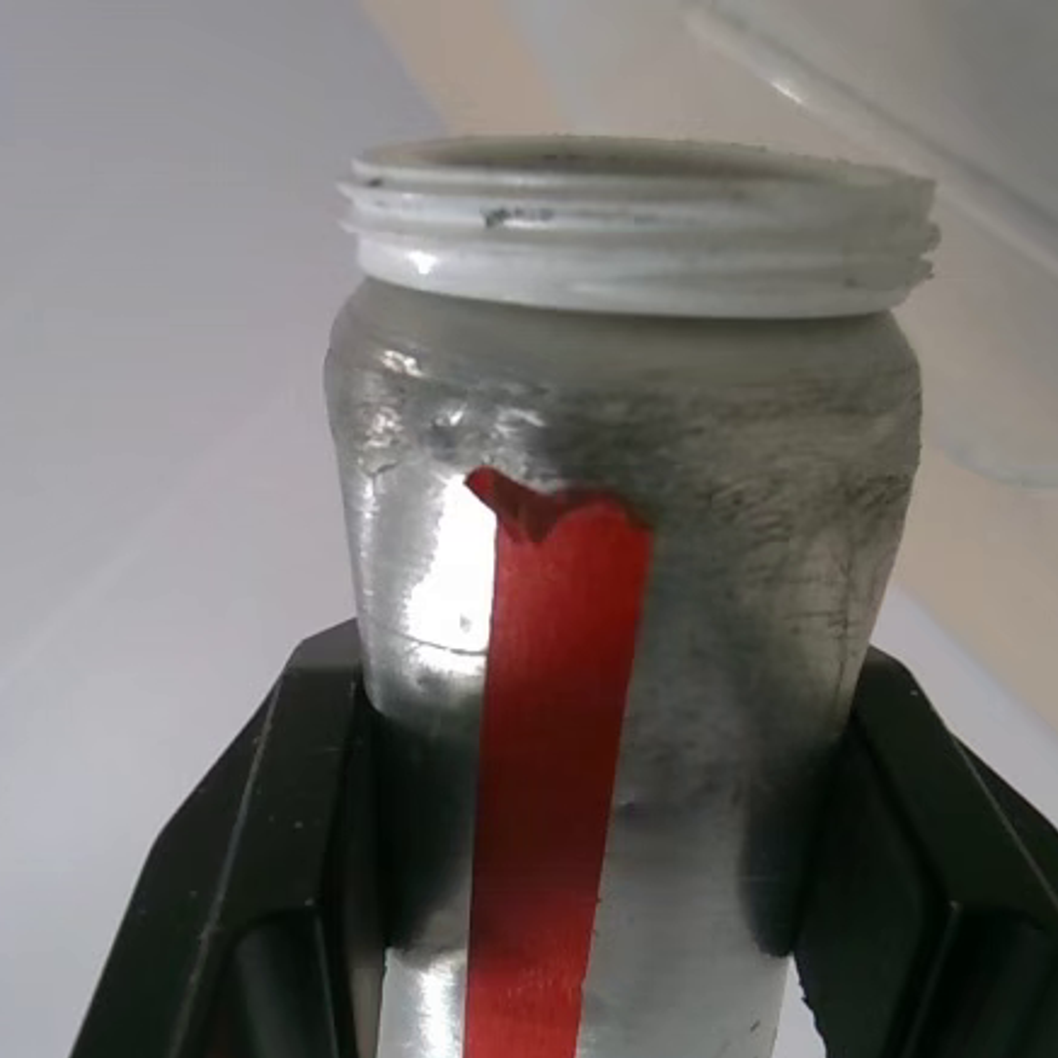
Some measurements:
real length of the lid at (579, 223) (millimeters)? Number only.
38
